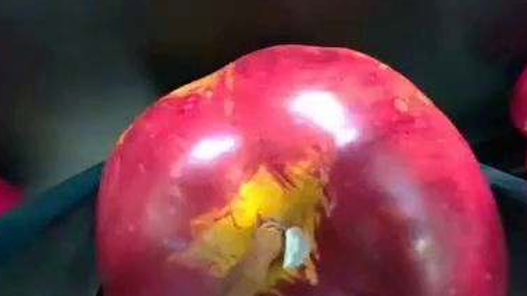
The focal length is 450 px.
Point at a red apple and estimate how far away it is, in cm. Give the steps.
Pixel: (302, 139)
Edges: (99, 203), (494, 203)
Span in pixels = 494 − 99 = 395 px
Physical span ≈ 6.6 cm
Distance = focal length × physical span ÷ span in pixels = 450 × 6.6 ÷ 395 = 7.5 cm
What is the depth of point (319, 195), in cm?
6.8
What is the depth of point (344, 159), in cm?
6.9
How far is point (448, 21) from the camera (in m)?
0.10
